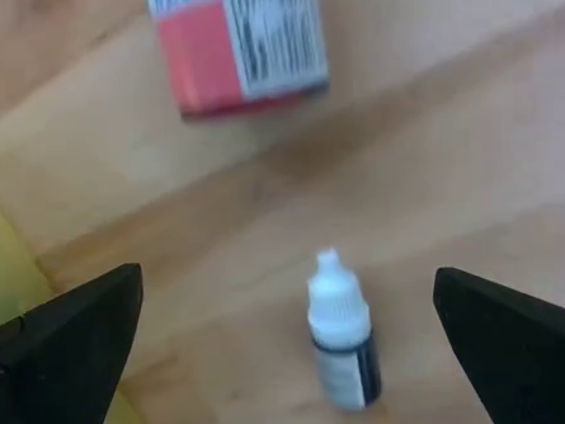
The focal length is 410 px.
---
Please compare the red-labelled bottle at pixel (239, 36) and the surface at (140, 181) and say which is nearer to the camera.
the red-labelled bottle at pixel (239, 36)
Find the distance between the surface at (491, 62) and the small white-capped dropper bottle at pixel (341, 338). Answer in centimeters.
8.2 cm
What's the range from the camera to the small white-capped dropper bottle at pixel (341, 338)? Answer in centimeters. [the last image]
11.9 cm
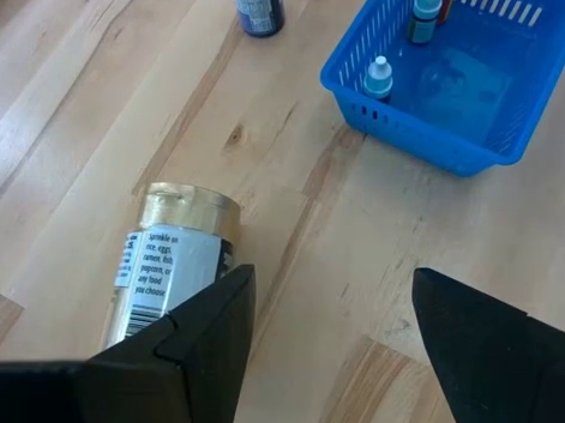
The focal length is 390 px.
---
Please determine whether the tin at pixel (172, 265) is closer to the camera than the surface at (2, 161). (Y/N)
Y
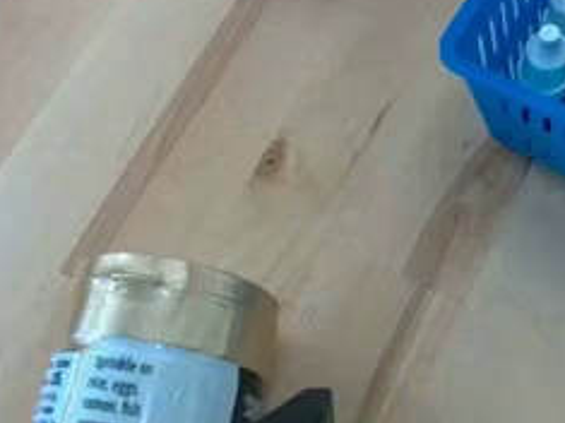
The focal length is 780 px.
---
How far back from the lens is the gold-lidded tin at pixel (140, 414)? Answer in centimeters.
19.5 cm
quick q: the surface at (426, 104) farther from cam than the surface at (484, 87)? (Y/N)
Y
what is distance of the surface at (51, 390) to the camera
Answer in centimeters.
21.0 cm
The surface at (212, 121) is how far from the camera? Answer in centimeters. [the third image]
29.7 cm
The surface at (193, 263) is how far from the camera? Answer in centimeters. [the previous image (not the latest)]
19.5 cm
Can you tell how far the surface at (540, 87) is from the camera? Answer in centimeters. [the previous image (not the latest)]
19.8 cm
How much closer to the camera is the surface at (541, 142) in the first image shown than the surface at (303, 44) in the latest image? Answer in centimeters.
19.2 cm
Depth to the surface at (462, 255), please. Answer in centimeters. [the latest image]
25.2 cm
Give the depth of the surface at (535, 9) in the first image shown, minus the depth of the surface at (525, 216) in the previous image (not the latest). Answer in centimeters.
-13.2 cm
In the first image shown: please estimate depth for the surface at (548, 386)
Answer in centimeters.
7.5 cm
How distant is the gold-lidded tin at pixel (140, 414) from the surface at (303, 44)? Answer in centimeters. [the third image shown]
16.1 cm
